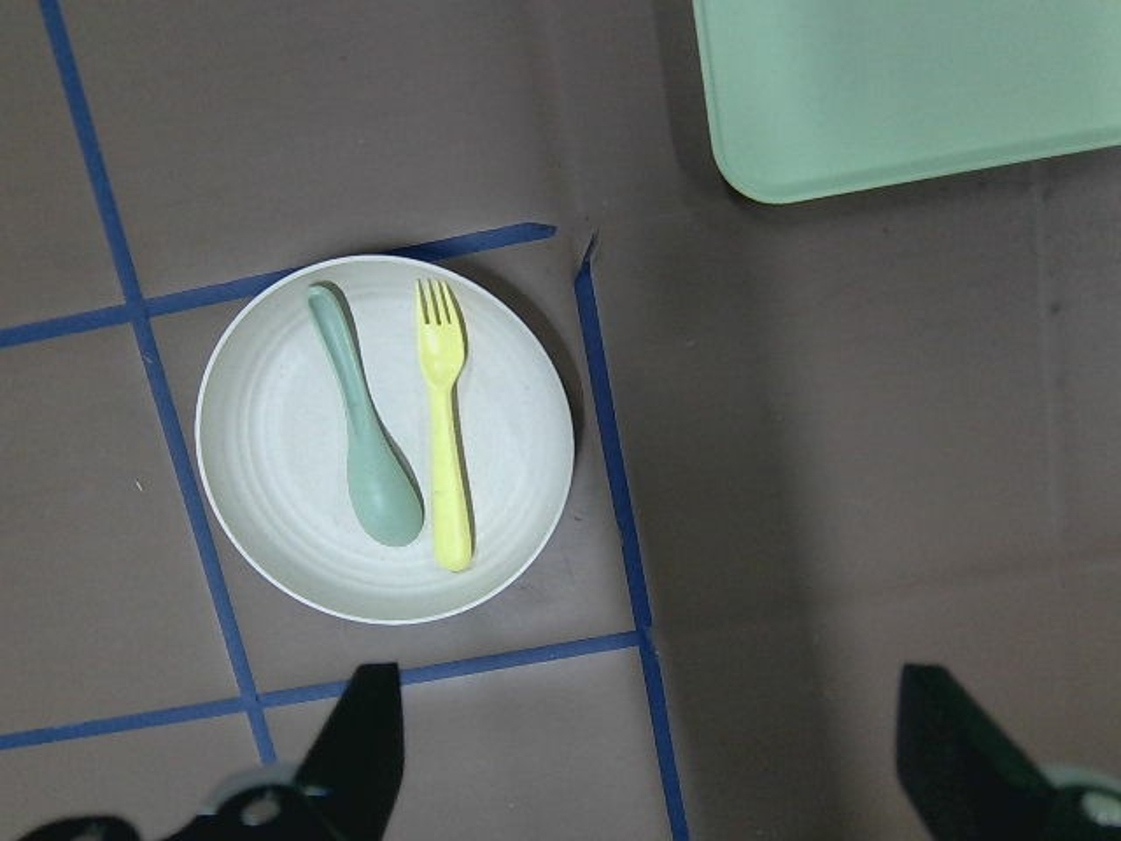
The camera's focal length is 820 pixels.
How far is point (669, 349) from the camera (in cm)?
44.5
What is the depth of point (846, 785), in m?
0.501
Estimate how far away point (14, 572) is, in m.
0.474
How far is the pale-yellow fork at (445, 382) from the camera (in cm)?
45.1
